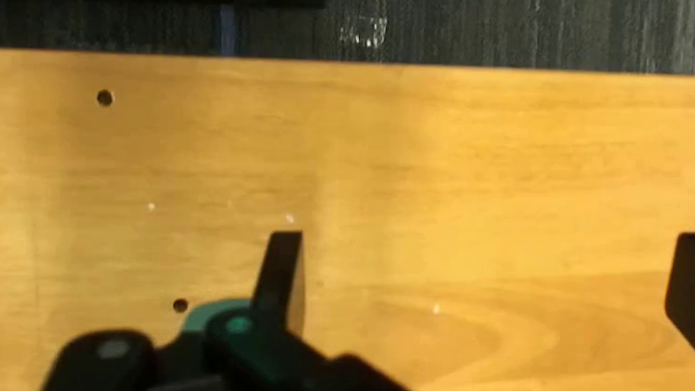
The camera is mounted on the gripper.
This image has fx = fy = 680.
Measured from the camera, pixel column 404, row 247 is 17.4 in away.
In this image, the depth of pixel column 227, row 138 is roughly 16.2 in.
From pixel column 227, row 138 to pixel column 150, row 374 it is 12.5 in.
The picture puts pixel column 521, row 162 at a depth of 17.8 in.
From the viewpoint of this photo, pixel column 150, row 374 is 4.1 in away.
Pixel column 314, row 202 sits 16.8 in from the camera.
